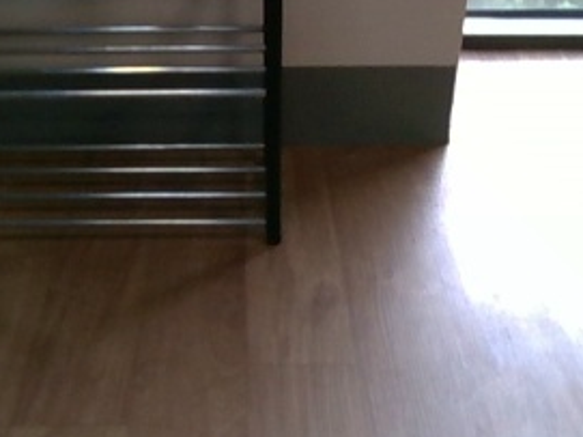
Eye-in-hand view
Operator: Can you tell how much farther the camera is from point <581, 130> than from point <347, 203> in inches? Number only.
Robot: 7.1
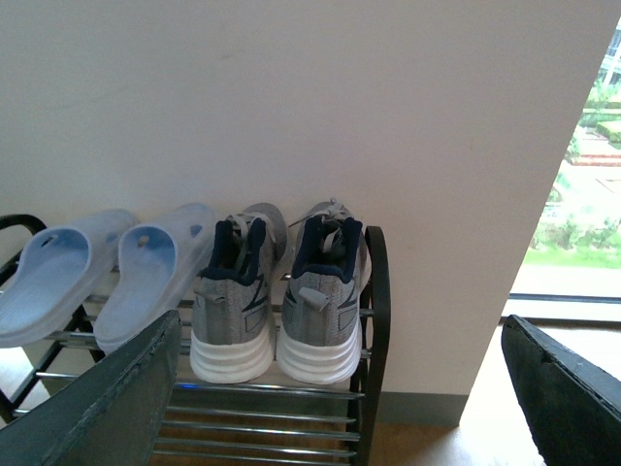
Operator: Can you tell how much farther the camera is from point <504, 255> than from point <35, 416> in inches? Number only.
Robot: 19.5
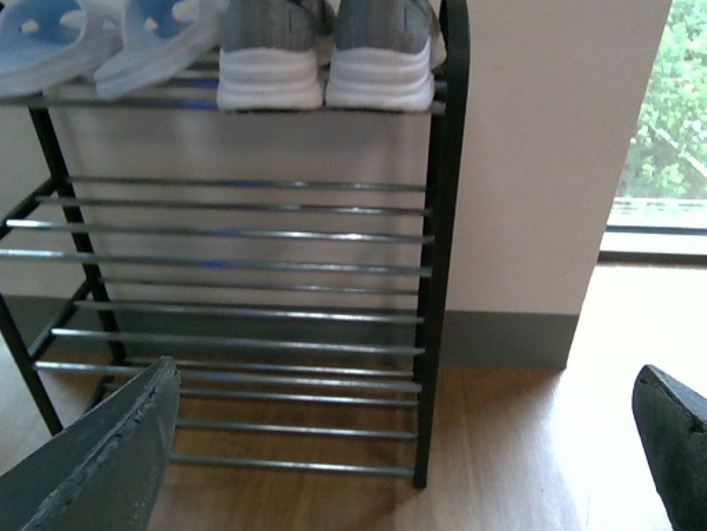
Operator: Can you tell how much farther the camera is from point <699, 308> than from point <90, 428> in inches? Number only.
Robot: 38.4
